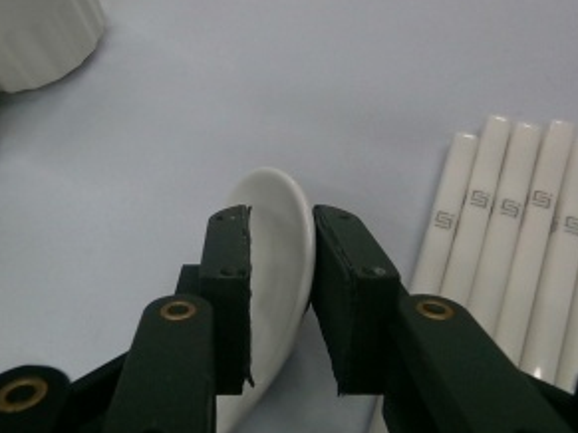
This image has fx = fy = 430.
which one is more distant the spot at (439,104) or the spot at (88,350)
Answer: The spot at (439,104) is more distant.
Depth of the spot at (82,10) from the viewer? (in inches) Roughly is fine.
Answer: About 6 inches from the camera.
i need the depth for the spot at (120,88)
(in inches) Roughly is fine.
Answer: Looks like 6 inches.
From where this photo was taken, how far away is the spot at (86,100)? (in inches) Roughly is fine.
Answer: About 6 inches.
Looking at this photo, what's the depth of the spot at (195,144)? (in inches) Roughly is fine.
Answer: It's roughly 6 inches from the lens.
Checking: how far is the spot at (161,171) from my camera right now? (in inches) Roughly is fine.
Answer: Maybe 6 inches.
